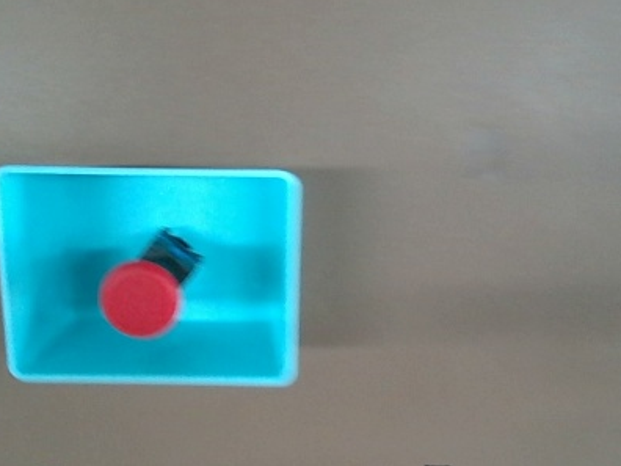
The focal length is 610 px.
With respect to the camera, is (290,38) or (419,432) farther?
(419,432)

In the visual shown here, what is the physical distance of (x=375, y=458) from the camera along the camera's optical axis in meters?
0.394

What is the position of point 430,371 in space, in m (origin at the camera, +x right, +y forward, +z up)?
(0.075, 0.383, -0.087)

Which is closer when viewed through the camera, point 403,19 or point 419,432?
point 403,19

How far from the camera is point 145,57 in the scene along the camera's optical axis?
33.8 centimetres

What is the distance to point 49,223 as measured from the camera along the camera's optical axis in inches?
13.01

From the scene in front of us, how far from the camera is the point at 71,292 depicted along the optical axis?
357mm

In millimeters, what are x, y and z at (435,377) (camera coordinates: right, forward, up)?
(79, 385, -91)

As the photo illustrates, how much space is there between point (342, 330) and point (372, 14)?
0.184 meters

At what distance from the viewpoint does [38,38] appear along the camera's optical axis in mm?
332

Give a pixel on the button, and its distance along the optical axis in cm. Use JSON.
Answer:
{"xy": [143, 298], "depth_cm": 28.3}

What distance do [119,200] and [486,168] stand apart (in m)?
0.215

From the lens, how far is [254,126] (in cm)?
34.8

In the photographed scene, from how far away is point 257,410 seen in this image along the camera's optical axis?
1.256 feet

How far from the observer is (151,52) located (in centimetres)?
33.7

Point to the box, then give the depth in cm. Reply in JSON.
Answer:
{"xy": [290, 276], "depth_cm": 30.7}

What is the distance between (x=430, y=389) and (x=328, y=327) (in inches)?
3.08

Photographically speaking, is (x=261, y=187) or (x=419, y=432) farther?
(x=419, y=432)

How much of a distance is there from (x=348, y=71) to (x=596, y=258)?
0.188 meters
